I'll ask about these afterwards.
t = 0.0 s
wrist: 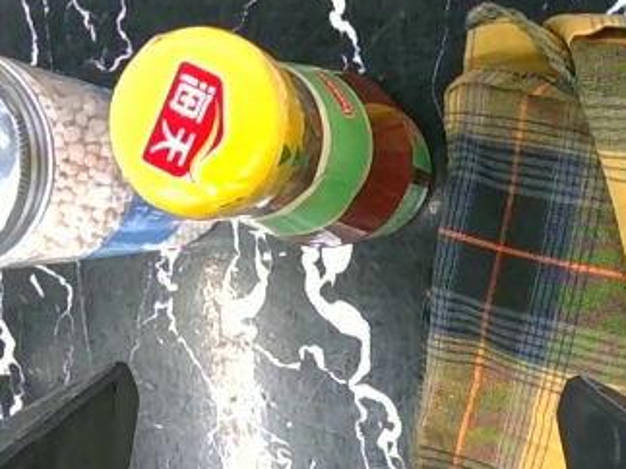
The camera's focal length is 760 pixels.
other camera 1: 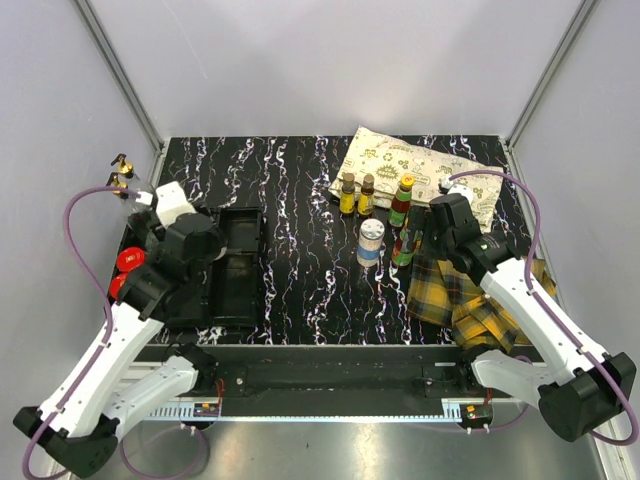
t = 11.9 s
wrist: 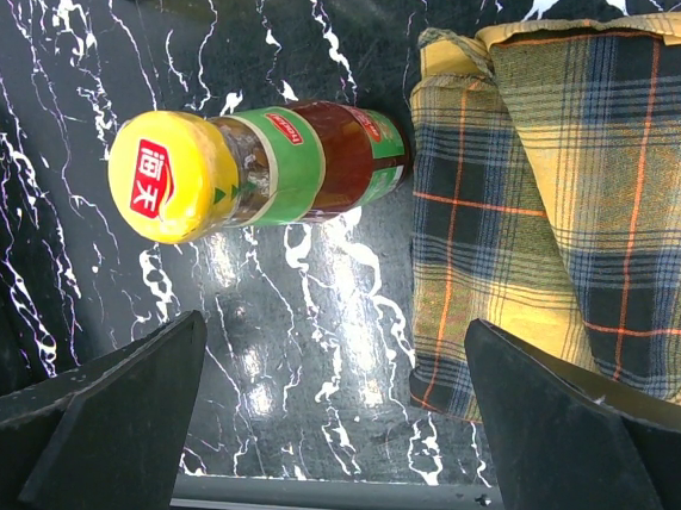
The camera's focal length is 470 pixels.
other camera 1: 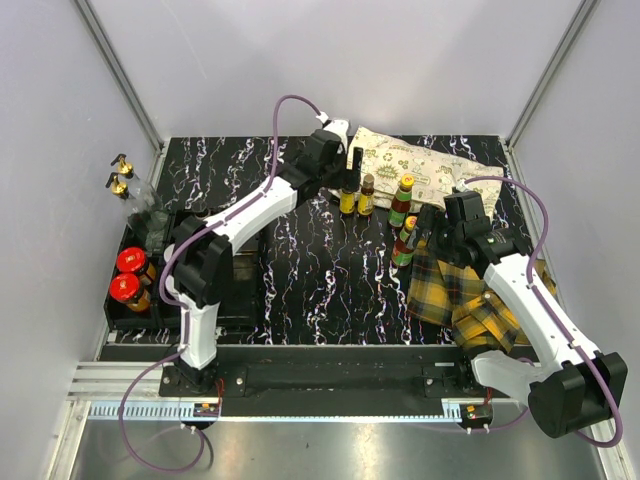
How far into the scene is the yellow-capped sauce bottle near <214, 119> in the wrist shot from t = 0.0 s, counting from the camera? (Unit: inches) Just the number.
5.2

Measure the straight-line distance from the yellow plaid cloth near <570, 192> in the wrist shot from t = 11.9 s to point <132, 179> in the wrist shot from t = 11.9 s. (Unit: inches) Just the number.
7.2

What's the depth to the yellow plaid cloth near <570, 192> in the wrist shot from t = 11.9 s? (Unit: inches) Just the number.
8.3

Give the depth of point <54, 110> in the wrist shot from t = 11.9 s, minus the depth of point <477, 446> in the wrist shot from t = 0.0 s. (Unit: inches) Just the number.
2.9

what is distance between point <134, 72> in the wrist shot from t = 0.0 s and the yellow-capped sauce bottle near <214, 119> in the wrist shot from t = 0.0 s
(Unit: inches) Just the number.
0.7

